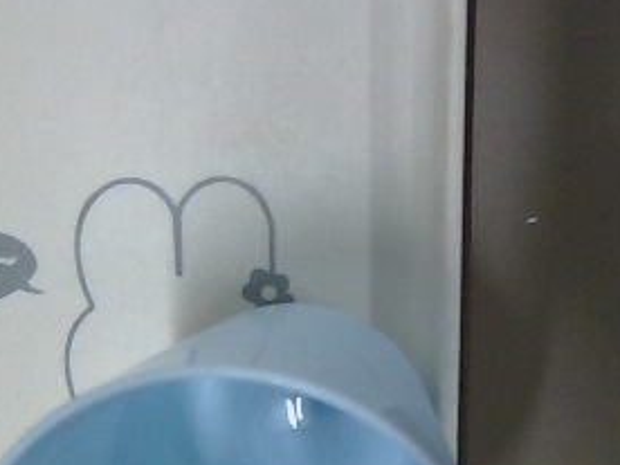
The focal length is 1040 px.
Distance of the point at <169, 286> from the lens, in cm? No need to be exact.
22
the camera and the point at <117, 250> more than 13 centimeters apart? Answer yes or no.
yes
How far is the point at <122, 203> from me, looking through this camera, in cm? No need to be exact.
22
